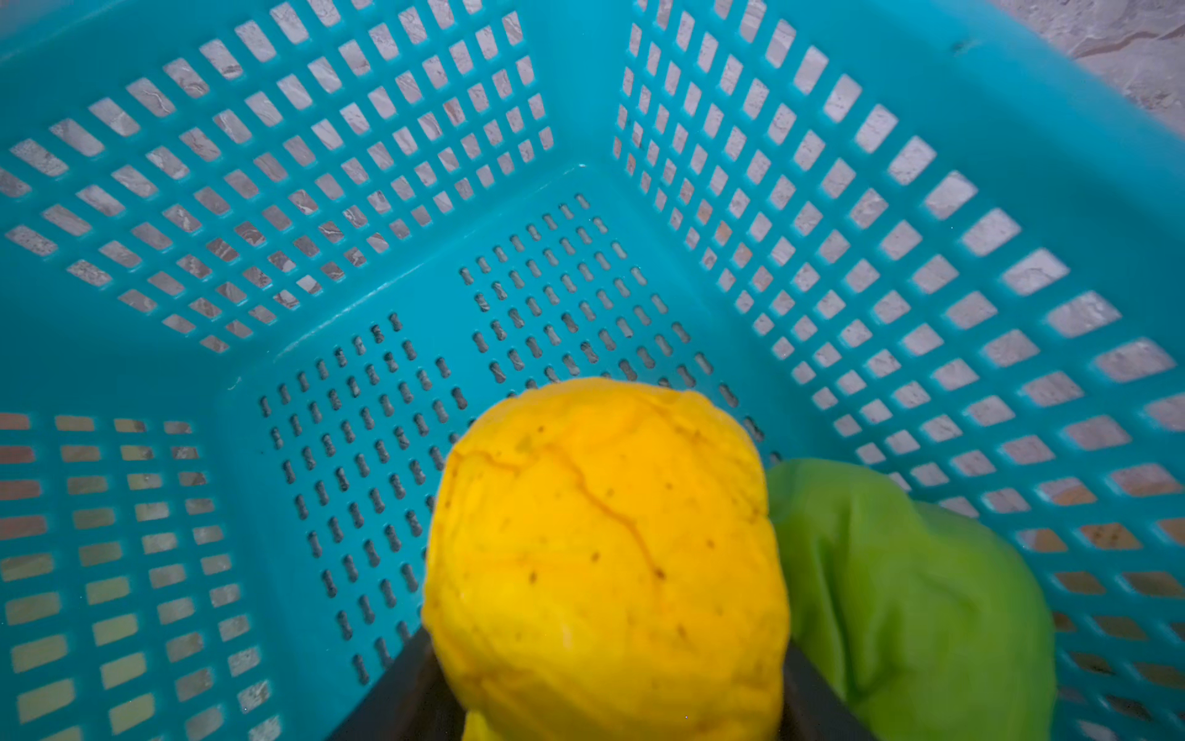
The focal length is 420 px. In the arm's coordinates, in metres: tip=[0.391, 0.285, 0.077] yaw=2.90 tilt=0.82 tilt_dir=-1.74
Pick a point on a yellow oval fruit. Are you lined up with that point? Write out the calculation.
Yellow oval fruit: pixel (602, 545)
Spot straight below the gripper: (591, 598)
Offset right in the picture ≈ 0.005 m
Offset up in the picture ≈ 0.013 m
Picture right, in the arm's axes = (cos(yaw), sin(yaw)) = (cos(2.90), sin(2.90)) = (-0.971, 0.239)
Picture up, in the arm's axes = (-sin(yaw), cos(yaw)) = (-0.239, -0.971)
Move = offset right × picture right + offset up × picture up = 0.005 × (-0.971, 0.239) + 0.013 × (-0.239, -0.971) = (-0.008, -0.011) m
New position = tip + move = (0.391, 0.285) + (-0.008, -0.011) = (0.383, 0.274) m
Length of the move = √((-0.008)² + (-0.011)²) = 0.014 m
Lined up (within 0.02 m)? 0.014 < 0.02, so yes
